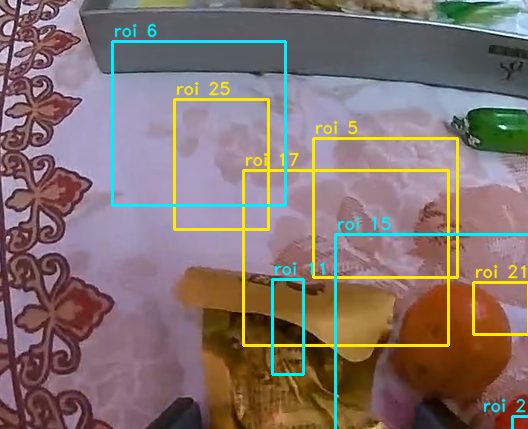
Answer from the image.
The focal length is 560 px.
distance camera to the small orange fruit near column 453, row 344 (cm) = 14
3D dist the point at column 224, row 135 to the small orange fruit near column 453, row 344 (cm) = 12
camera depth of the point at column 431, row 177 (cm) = 20
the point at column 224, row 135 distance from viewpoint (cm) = 21
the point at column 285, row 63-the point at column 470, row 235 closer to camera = point at column 470, row 235
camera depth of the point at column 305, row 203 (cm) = 19
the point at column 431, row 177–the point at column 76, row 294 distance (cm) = 13
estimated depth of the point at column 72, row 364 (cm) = 16
